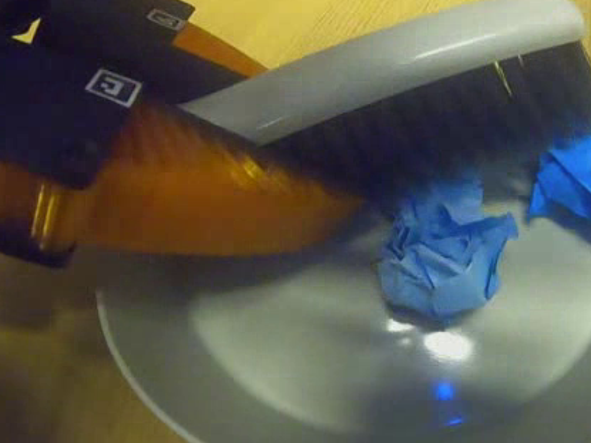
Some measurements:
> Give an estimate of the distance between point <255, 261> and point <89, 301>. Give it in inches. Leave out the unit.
4.0
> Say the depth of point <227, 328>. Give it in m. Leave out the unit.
0.166
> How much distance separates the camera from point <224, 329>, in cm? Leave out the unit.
16.6
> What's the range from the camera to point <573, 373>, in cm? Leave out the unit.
12.3
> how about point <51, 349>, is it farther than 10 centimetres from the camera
yep
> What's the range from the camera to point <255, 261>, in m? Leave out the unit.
0.177
